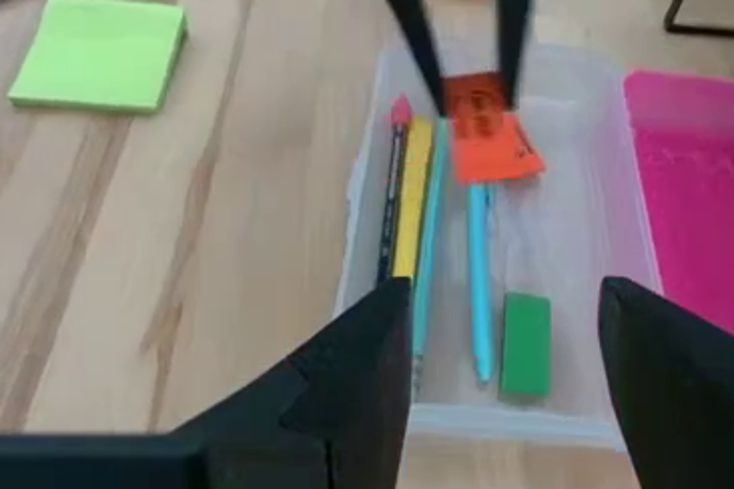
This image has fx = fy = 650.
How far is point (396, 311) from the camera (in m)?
0.089
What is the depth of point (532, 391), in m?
0.265
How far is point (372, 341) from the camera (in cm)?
7.9
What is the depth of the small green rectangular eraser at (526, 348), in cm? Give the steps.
Real size ≈ 4.6 cm
Edge pixels: (526, 295), (526, 397)
Size in pixels = 397 - 295 = 102 px
Distance from the camera = focal length · real size / size in pixels = 650 · 4.6 / 102 = 29.3 cm
